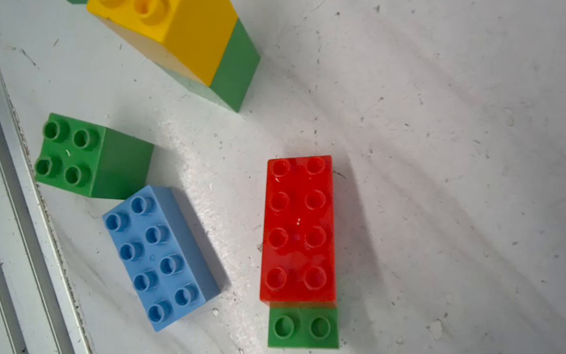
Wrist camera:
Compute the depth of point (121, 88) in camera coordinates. Somewhere near 204 millimeters.
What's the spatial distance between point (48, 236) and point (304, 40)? Around 183 millimeters, point to point.
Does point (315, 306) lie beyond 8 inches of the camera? No.
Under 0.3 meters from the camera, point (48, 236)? Yes.
